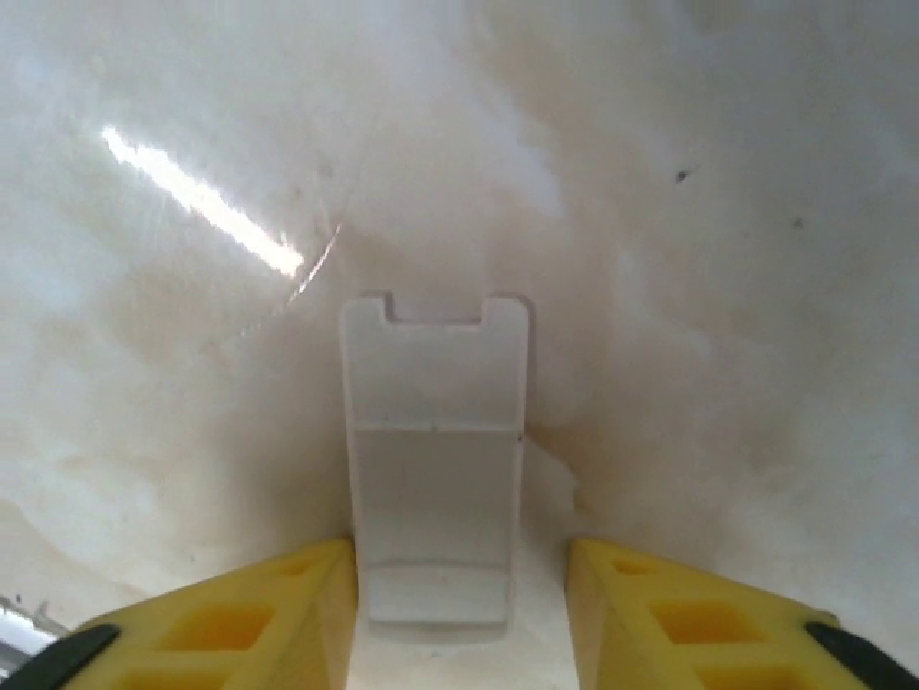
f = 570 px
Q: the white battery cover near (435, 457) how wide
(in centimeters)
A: 2.6 cm
